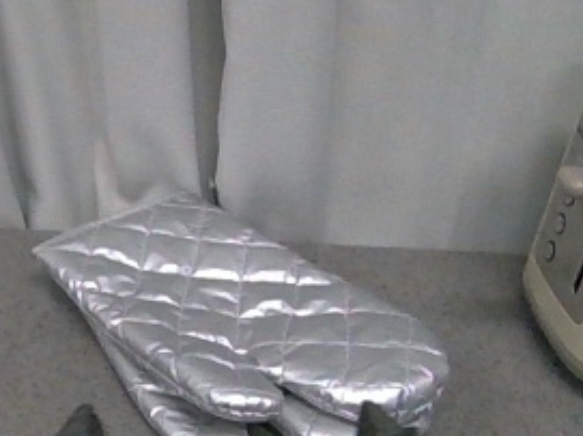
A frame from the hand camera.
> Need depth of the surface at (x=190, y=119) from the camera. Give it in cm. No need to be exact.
~65 centimetres
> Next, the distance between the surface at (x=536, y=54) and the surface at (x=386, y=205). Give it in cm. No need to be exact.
~15 centimetres
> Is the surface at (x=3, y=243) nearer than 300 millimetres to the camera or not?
no
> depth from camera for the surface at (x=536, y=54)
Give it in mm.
~649 millimetres
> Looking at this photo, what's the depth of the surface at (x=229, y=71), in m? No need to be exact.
~0.62 metres
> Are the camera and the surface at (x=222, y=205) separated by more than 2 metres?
no
